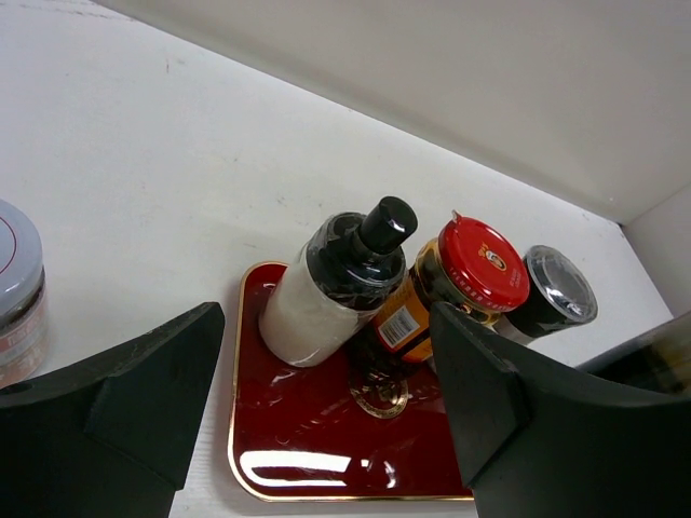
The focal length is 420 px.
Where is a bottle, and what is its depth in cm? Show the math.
Position in the image: (347, 270)
Endpoints: (304, 248), (377, 310)
Apparent size = sqrt((377 - 304)^2 + (310 - 248)^2) = 96 px
True size ≈ 5.8 cm
Depth = focal length * true size / apparent size = 420 * 5.8 / 96 = 25.4 cm
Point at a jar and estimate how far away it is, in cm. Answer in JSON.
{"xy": [471, 269], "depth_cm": 24.0}
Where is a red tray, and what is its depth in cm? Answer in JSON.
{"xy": [303, 441], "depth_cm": 28.1}
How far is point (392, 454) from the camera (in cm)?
30.6
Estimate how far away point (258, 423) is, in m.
0.274
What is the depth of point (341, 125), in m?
0.526
